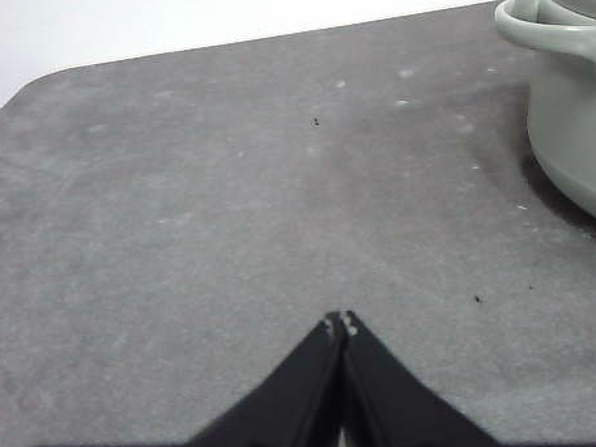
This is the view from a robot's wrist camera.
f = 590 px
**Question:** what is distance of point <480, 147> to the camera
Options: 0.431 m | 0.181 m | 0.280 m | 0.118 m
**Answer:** 0.431 m

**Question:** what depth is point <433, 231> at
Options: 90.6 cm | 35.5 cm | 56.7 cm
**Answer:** 35.5 cm

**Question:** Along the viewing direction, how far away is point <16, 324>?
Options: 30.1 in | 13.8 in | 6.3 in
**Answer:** 13.8 in

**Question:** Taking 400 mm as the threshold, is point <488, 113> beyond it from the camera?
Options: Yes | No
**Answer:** Yes

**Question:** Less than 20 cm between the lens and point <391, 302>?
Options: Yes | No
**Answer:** No

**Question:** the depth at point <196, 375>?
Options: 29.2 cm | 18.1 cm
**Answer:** 29.2 cm

